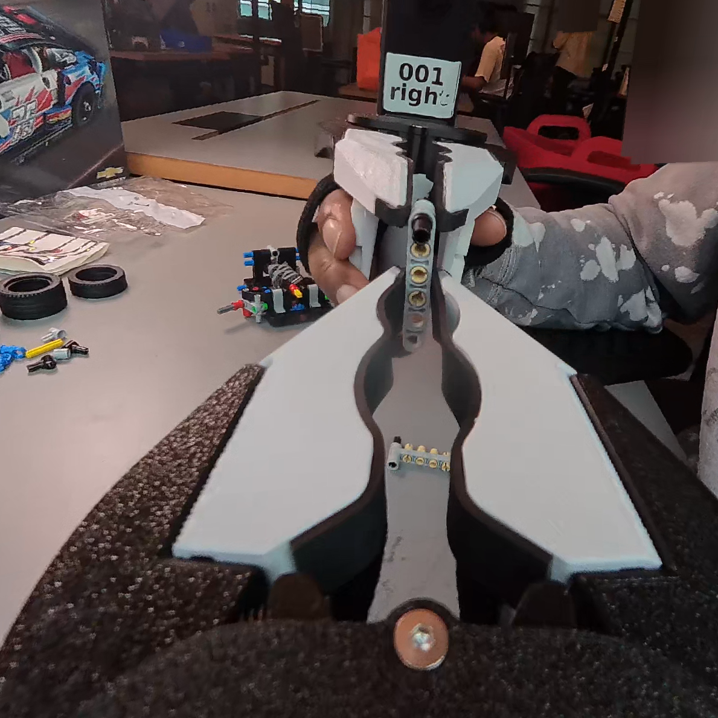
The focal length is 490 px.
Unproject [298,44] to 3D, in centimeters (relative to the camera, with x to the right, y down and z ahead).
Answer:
(-52.2, -283.0, 428.1)

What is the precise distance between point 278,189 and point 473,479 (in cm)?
72.7

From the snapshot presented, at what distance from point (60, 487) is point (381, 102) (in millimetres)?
267

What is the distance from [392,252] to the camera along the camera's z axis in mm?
233

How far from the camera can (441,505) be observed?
0.907 ft

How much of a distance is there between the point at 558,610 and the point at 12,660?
6.1cm

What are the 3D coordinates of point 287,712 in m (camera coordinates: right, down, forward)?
(-0.006, 0.033, 0.050)

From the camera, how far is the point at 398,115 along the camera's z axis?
261 mm

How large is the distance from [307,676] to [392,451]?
0.25 metres

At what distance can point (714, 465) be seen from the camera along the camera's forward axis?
0.25m

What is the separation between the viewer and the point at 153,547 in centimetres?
7.0

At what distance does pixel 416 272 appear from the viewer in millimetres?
139

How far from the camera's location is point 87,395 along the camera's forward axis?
34.5 centimetres

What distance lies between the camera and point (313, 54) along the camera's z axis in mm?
4386

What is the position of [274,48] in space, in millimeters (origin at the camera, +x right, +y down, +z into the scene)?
(-710, -2717, 4185)

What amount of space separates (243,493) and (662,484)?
6.3 centimetres

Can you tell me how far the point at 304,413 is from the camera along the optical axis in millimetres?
88
